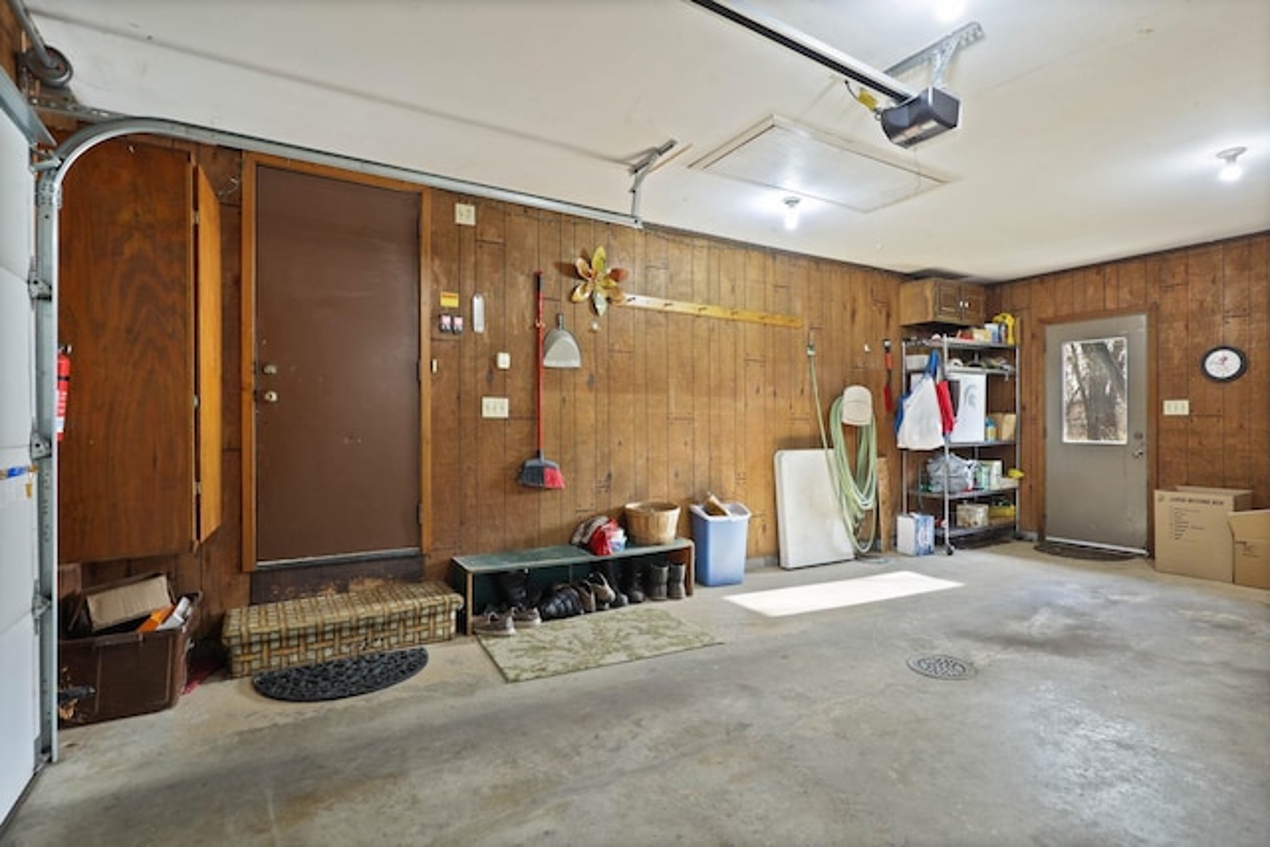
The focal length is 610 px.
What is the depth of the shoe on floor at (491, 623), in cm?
365.8
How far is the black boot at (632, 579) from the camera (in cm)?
441.6
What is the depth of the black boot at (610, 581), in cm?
435.2
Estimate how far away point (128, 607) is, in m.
2.719
